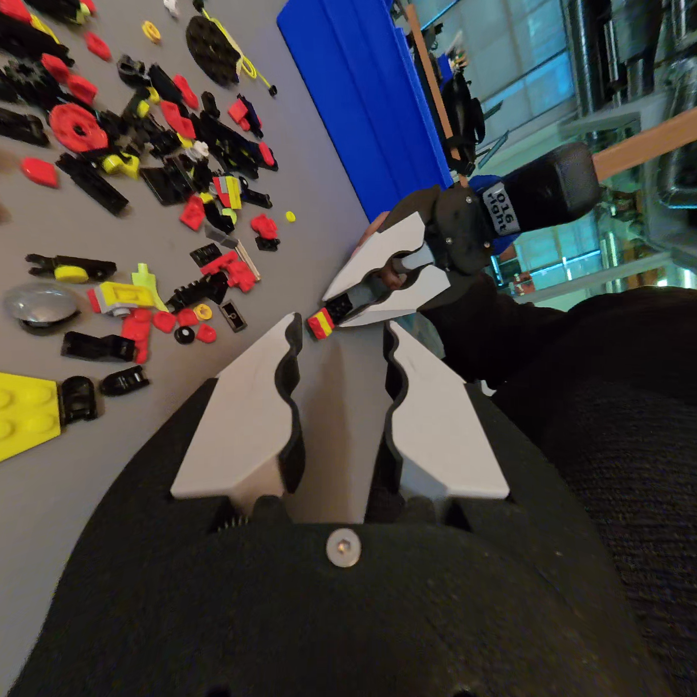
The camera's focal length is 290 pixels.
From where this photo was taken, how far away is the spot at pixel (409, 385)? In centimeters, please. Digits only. 9.2
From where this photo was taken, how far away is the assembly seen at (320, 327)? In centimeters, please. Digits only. 19.4
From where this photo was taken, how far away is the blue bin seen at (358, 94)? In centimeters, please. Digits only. 31.4
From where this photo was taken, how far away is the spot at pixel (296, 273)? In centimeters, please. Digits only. 21.6
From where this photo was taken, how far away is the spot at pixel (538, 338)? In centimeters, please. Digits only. 36.3
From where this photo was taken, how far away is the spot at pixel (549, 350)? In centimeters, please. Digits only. 29.7
